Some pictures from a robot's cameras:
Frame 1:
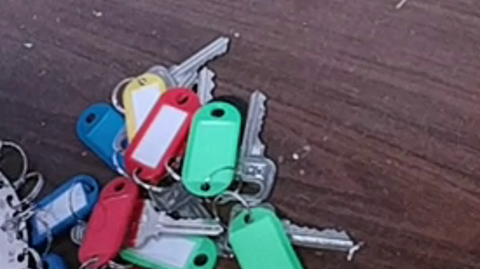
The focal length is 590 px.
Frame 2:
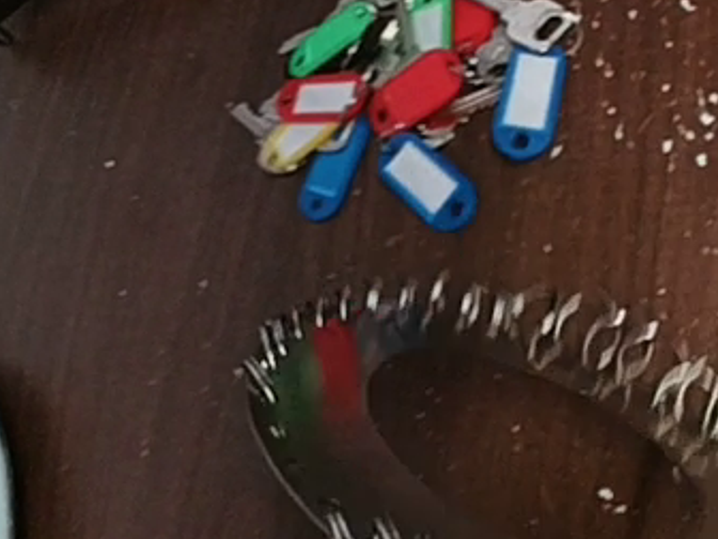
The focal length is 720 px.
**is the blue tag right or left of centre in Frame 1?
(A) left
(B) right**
(A)

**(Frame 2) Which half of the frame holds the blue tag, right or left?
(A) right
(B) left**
(A)

